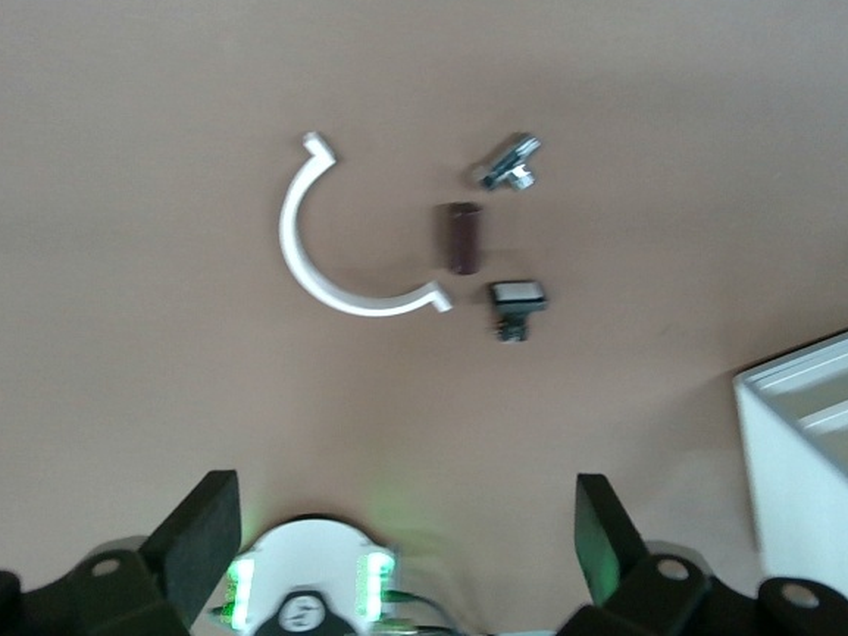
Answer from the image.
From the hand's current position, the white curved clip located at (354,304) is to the left.
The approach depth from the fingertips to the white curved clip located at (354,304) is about 370 mm.
